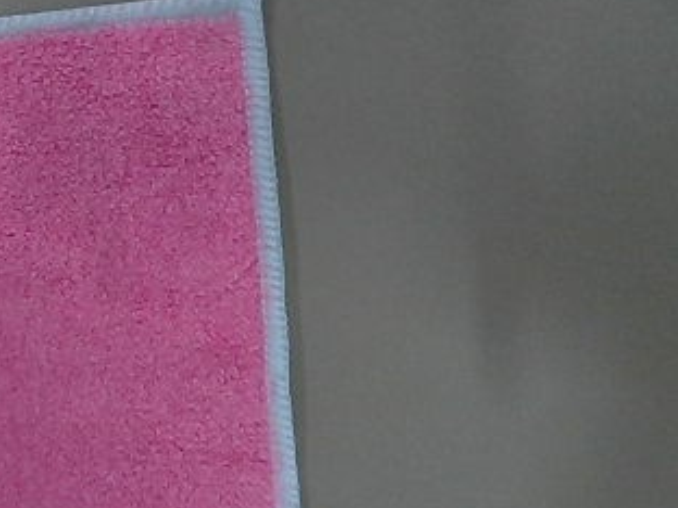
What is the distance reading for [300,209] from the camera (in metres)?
0.259

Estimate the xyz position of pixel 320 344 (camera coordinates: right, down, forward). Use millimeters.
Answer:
(-5, 23, 262)

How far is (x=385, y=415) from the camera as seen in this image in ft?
0.852

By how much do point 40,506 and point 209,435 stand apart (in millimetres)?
62

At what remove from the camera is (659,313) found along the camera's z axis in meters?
0.238

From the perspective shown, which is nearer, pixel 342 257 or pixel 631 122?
pixel 631 122

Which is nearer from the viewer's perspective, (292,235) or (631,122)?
(631,122)

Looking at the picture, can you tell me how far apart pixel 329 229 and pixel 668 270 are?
7.9cm

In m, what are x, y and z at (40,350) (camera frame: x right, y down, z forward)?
(-0.087, 0.028, 0.285)

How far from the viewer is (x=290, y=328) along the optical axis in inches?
10.41

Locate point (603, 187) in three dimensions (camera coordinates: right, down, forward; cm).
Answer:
(5.9, -1.5, 23.7)

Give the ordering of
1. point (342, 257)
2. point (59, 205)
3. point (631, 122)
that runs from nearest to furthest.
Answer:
1. point (631, 122)
2. point (342, 257)
3. point (59, 205)

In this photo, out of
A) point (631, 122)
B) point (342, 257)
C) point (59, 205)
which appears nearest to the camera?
point (631, 122)

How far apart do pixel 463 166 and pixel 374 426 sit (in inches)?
2.75

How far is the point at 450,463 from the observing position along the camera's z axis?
0.256m

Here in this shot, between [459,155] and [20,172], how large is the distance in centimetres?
12.5

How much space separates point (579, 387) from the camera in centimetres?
24.5

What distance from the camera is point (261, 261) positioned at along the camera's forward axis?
0.262 m

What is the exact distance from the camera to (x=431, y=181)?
24.8 cm

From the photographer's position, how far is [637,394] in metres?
0.242

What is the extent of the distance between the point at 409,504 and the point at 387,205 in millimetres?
76

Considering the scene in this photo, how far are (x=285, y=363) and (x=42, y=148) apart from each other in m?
0.092
